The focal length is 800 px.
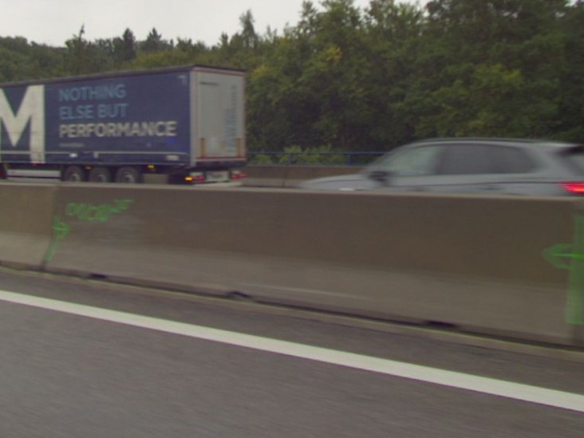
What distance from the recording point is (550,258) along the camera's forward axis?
6060 millimetres

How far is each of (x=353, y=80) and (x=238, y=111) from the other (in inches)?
751

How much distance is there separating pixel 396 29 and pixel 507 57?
1149cm

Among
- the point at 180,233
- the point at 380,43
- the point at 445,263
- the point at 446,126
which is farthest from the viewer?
the point at 380,43

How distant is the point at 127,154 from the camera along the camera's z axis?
24.8 metres

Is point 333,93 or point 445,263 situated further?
point 333,93

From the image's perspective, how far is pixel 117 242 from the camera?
8621mm

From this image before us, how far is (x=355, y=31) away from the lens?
42.1 m

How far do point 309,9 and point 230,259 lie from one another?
3941 cm

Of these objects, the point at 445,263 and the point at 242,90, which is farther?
the point at 242,90

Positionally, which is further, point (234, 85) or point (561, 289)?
point (234, 85)

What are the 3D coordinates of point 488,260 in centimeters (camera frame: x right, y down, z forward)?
(147, 29, 630)

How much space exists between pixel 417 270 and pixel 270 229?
148cm

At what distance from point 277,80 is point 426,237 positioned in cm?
1650

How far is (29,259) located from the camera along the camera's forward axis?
30.7 feet

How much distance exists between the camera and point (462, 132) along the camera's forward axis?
1450 inches

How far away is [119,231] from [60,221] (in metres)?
1.04

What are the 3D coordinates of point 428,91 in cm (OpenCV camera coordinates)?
(648, -598, 3890)

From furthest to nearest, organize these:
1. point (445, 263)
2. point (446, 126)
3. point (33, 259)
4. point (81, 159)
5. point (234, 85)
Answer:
point (446, 126), point (81, 159), point (234, 85), point (33, 259), point (445, 263)

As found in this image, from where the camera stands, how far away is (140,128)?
2447cm

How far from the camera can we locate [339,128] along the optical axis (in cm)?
4160

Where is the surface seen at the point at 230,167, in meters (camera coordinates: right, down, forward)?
(-1.78, -1.43, 22.63)

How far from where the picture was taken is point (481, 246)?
6302 mm
